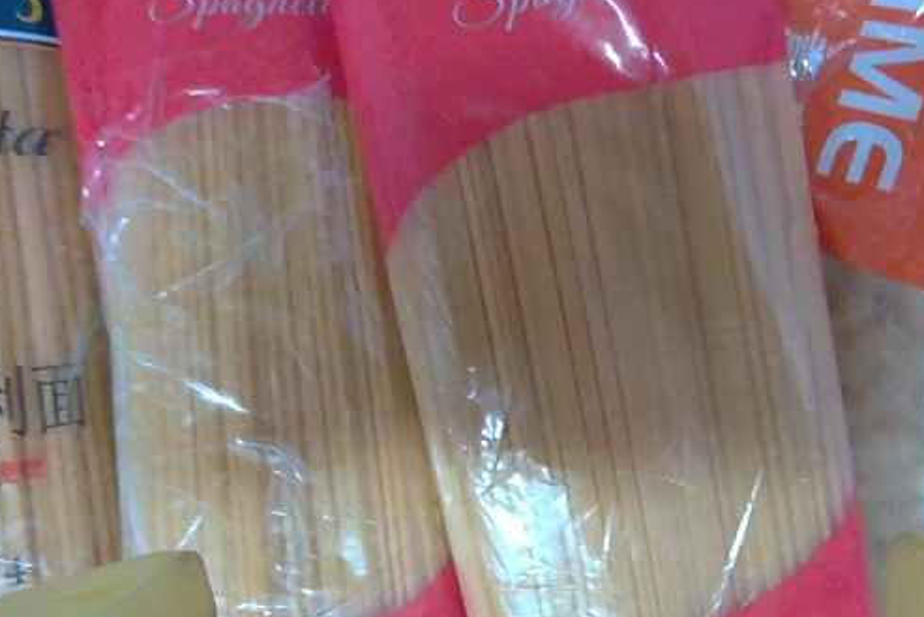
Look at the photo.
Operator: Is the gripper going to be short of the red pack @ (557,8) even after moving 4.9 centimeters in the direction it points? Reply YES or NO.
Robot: YES
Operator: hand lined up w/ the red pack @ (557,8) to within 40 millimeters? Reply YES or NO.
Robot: NO
